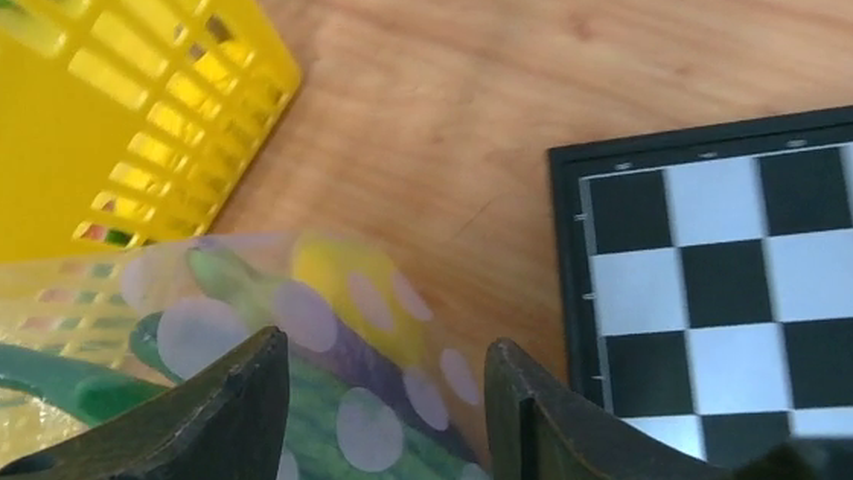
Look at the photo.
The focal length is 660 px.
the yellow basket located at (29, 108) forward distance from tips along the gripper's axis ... 9.4 centimeters
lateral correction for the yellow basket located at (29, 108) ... left
